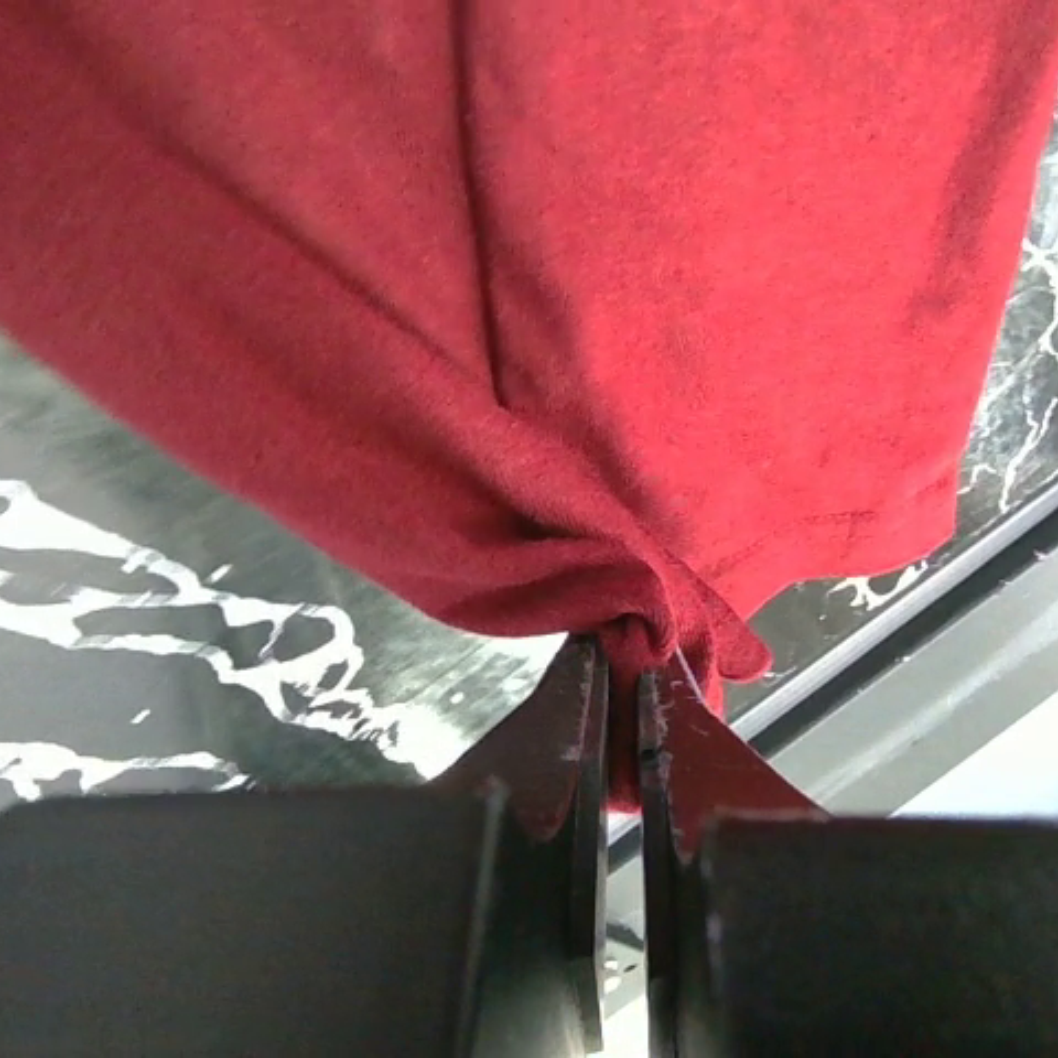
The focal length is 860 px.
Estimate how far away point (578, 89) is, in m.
0.132
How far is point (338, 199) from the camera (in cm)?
12.8
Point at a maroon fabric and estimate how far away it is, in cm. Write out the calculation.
Location: (583, 314)
Edges: (27, 348), (990, 348)
Apparent size = 990 - 27 = 963 px
Actual size ≈ 18.9 cm
Depth = focal length · actual size / apparent size = 860 · 18.9 / 963 = 16.9 cm
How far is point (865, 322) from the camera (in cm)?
18.5
